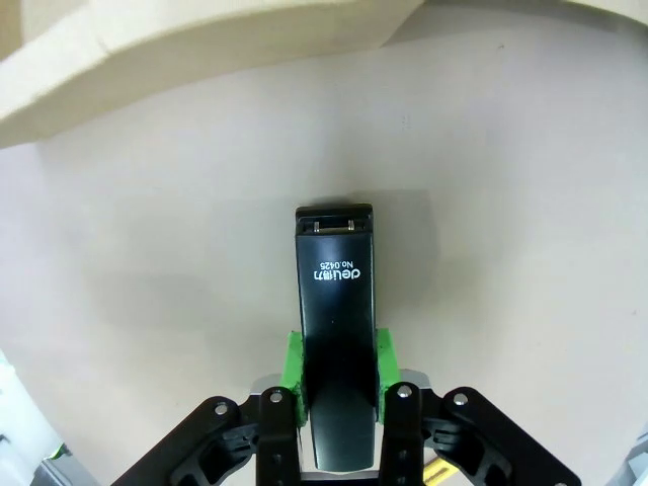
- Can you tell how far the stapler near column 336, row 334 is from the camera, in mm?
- 129 mm
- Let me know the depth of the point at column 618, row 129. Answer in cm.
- 14.1 cm
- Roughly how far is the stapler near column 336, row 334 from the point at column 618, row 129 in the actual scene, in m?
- 0.180 m
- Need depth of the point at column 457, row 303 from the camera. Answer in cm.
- 18.3 cm
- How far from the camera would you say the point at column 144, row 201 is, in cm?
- 16.6 cm
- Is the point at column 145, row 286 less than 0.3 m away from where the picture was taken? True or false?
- true
